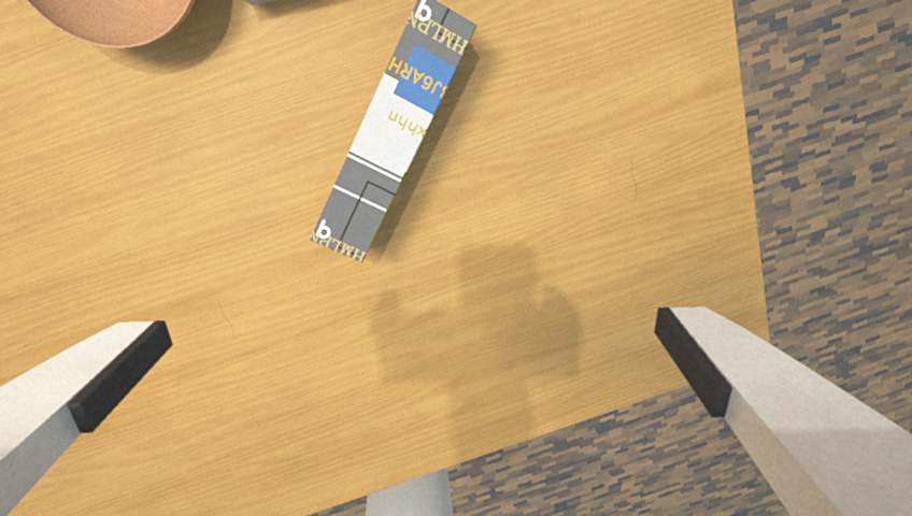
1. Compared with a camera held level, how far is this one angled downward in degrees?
71
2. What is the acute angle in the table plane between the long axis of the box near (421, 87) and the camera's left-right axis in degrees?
62
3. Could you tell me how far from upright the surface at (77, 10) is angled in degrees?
37
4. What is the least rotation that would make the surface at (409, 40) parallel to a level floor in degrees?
0
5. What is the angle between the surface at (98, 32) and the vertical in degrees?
28
